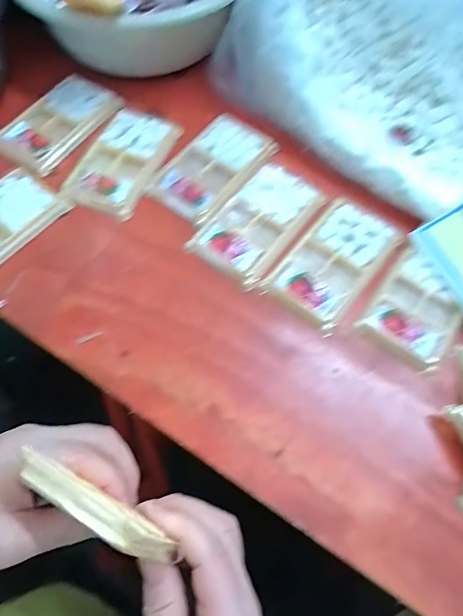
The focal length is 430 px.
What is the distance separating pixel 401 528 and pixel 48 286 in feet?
1.195

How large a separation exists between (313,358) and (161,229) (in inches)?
7.72

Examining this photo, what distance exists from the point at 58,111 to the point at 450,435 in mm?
520

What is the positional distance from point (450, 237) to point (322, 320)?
14.8 cm

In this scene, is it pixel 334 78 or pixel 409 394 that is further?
pixel 334 78

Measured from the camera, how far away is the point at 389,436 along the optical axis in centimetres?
35.8

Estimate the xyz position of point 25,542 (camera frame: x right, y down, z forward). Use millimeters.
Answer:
(-113, 129, 239)

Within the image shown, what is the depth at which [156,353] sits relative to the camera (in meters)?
0.383

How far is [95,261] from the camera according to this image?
0.422m

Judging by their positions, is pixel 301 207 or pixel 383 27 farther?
pixel 383 27

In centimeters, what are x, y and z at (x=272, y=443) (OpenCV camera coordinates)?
(3.4, 11.0, 35.3)

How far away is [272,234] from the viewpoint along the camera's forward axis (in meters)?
0.430

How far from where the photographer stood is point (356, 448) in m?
0.351

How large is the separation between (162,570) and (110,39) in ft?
1.545

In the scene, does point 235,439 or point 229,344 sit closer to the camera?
point 235,439

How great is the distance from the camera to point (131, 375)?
0.375 metres

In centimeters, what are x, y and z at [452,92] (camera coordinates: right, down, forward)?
(24.8, -24.2, 48.7)

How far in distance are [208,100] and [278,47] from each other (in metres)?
0.118

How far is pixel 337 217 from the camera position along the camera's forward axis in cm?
43.9

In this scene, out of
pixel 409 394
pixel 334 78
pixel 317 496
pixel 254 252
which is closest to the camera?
pixel 317 496

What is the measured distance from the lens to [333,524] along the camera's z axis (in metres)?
0.327

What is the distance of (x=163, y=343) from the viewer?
1.269ft

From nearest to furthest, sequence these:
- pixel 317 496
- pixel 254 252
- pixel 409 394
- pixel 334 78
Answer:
pixel 317 496
pixel 409 394
pixel 254 252
pixel 334 78
